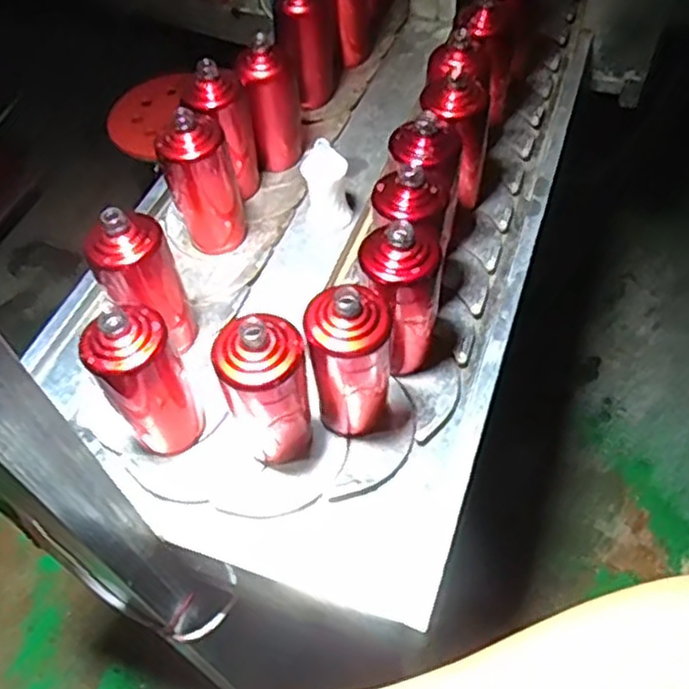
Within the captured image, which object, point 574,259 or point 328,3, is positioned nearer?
point 328,3

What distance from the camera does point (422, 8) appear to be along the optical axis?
51.23 inches

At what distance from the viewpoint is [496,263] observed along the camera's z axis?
3.029 ft

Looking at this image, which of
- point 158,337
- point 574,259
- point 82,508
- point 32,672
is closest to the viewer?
point 82,508

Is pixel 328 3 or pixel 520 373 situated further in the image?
pixel 520 373

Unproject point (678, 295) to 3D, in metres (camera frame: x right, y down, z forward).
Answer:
(0.871, -0.126, 1.872)

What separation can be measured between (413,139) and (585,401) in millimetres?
978

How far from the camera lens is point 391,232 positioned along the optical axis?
71.2 centimetres

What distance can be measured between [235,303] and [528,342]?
963 mm

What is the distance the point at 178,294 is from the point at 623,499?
106.9cm

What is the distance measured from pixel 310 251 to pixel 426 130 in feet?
0.744

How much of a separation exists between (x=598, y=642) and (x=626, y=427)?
1.371 meters

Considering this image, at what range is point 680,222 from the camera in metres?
1.830

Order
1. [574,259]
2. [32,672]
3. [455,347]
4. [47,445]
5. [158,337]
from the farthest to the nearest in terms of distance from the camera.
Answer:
[574,259] → [32,672] → [455,347] → [158,337] → [47,445]

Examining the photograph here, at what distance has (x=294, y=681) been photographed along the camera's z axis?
0.856m

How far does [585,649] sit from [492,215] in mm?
760

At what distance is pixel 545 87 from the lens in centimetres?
116.4

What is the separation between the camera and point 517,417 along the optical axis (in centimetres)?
155.5

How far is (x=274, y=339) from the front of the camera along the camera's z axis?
0.655 m

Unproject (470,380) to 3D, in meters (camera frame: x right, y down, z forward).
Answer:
(0.144, 0.041, 0.826)

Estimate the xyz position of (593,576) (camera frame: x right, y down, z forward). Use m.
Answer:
(0.482, 0.449, 1.392)

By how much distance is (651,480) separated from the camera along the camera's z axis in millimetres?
1502
